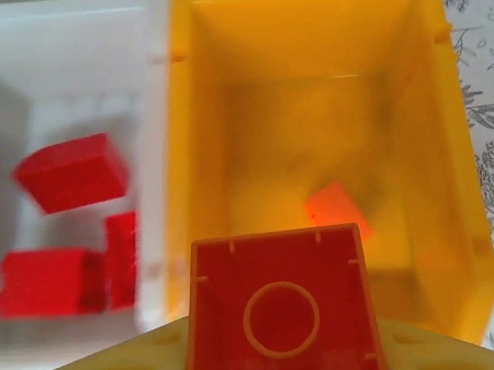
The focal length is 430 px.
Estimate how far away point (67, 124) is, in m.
0.26
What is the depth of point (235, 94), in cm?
25.6
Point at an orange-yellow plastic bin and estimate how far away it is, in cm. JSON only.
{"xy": [309, 86], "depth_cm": 25.7}
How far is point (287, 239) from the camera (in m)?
0.08
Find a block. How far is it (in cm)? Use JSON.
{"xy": [81, 171], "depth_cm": 21.9}
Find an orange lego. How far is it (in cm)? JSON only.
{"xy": [274, 352], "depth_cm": 7.4}
